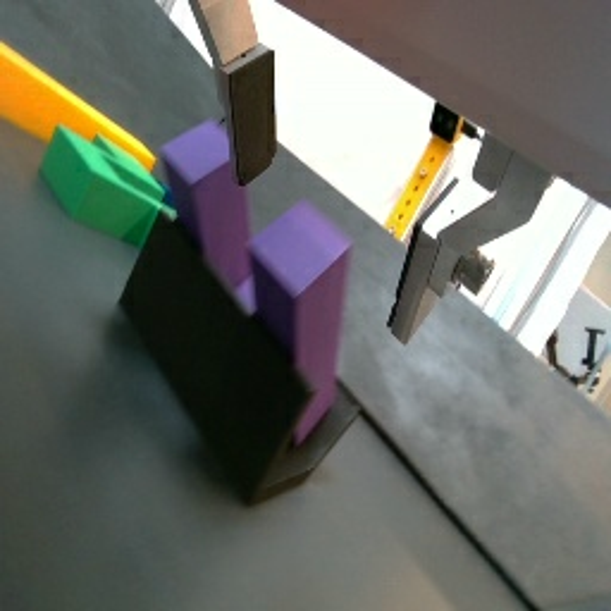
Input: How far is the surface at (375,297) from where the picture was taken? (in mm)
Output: 459mm
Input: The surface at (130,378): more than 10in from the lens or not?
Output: no
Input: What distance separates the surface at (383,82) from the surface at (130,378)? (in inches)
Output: 25.8in
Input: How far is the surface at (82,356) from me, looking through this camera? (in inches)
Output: 6.3in
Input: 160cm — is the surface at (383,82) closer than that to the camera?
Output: yes
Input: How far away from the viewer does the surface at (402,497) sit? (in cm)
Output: 29.0cm
